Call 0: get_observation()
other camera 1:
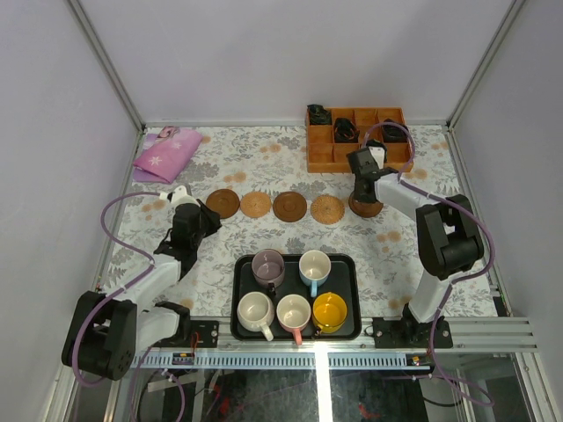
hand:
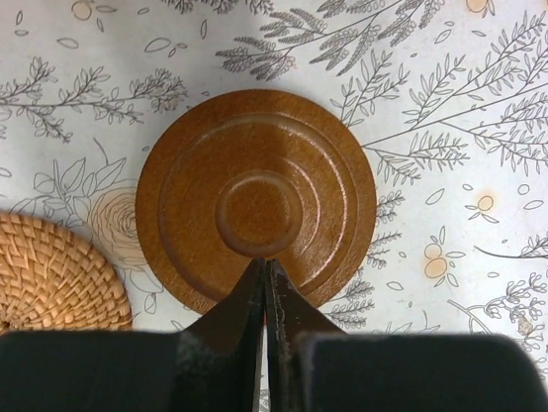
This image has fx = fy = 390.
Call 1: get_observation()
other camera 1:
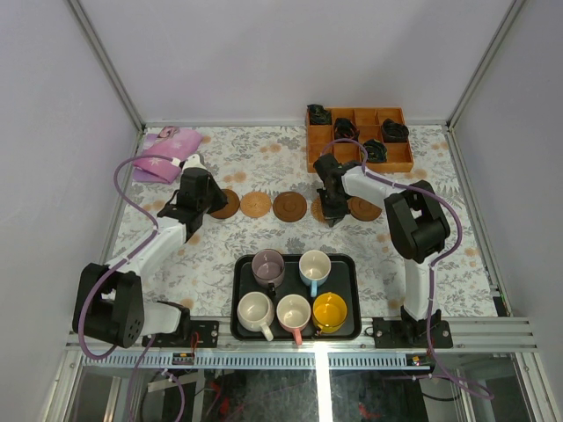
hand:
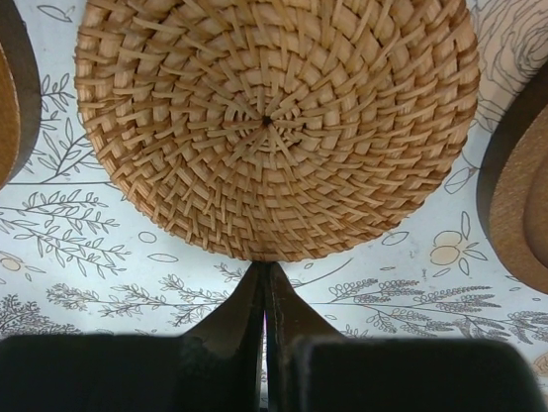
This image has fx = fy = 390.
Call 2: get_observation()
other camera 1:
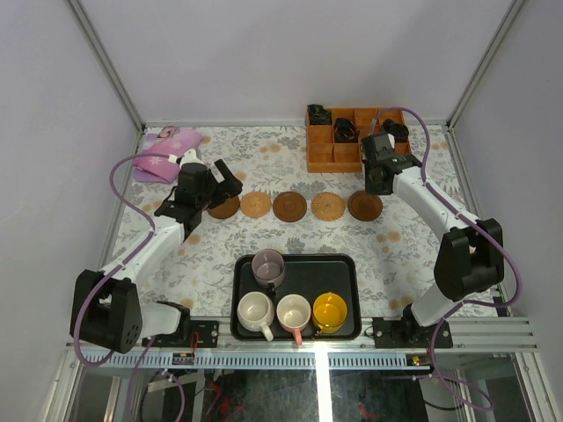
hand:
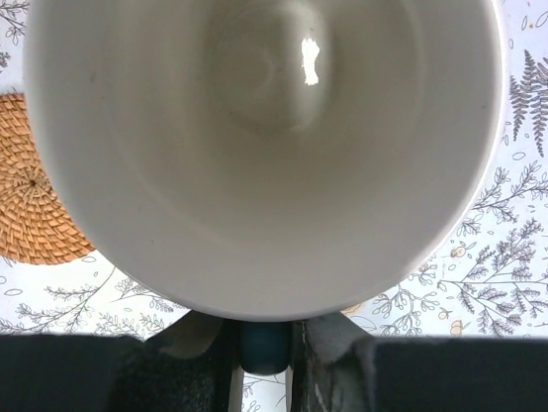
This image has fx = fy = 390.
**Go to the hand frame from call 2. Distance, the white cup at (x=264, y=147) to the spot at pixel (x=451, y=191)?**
approx. 2.8 inches

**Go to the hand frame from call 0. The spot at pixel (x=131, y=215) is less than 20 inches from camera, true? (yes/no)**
yes

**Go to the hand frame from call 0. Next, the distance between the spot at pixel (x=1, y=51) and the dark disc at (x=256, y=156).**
approx. 4.4 inches

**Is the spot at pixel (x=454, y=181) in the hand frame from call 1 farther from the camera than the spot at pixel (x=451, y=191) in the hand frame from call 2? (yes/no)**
yes

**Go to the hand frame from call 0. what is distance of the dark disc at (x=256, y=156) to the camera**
approx. 6.8 inches

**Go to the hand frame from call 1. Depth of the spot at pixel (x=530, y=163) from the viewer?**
approx. 4.2 inches

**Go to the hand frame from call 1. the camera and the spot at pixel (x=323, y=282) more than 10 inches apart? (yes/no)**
no

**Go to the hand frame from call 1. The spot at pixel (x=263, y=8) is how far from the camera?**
approx. 3.6 inches

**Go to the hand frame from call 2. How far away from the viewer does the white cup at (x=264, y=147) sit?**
approx. 5.2 inches

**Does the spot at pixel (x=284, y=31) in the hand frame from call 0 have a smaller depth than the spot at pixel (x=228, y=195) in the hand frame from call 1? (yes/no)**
no

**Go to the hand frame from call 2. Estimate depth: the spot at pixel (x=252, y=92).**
approx. 5.6 inches

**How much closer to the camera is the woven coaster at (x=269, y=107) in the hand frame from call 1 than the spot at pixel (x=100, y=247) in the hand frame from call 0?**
2.9 inches

